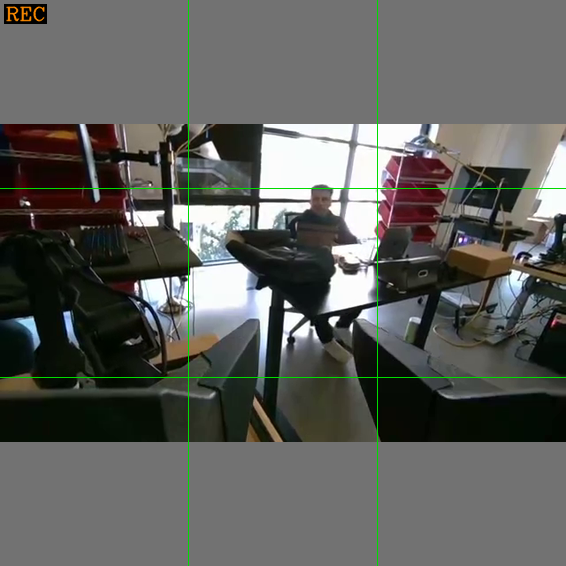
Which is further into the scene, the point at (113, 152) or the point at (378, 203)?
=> the point at (378, 203)
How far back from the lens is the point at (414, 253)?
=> roughly 5.6ft
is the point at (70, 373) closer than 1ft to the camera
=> no
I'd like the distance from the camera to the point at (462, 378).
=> roughly 0.2ft
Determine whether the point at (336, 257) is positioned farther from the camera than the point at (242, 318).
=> no
